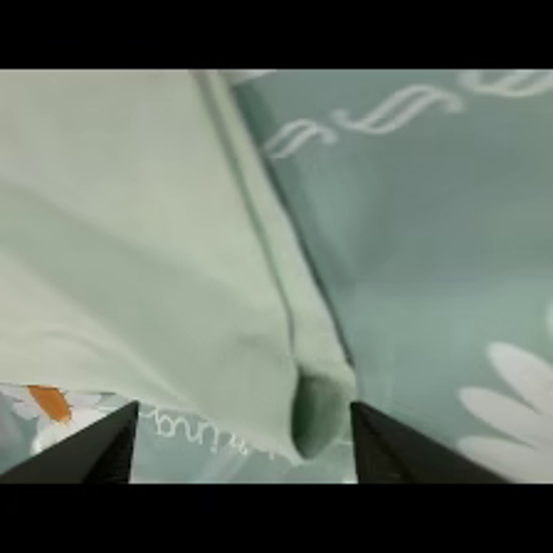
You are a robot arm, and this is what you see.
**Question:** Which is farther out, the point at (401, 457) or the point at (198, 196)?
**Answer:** The point at (198, 196) is farther.

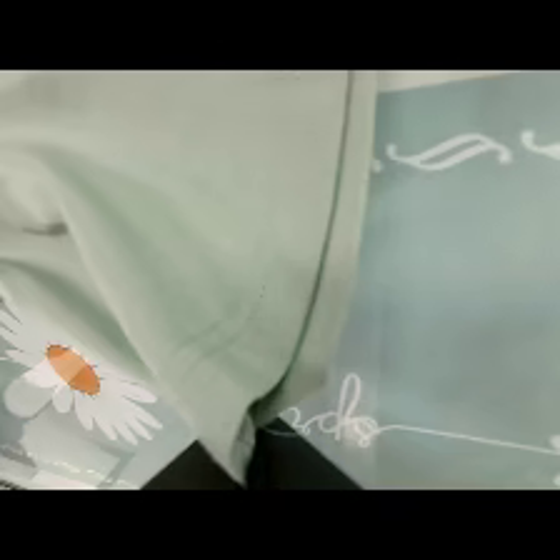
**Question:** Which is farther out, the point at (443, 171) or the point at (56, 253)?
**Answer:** The point at (56, 253) is farther.

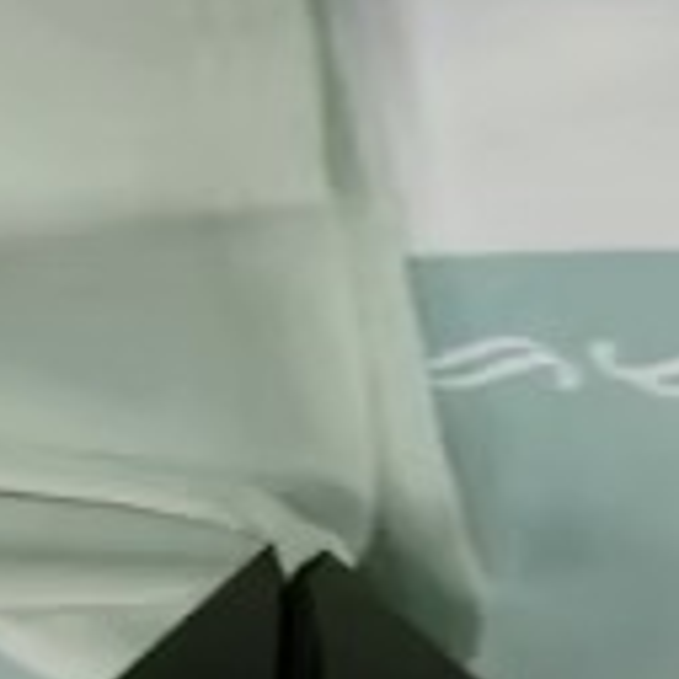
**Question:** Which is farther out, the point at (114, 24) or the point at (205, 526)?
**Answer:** The point at (205, 526) is farther.

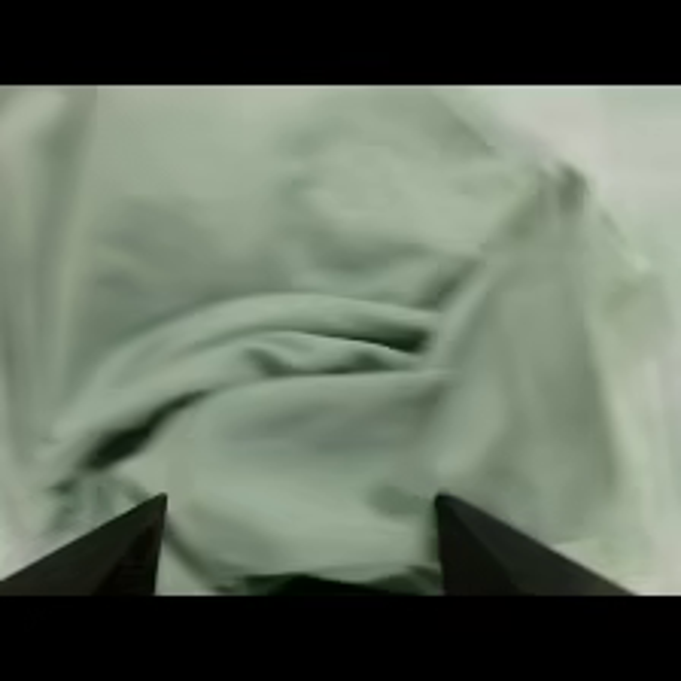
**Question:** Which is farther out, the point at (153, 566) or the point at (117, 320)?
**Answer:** The point at (117, 320) is farther.

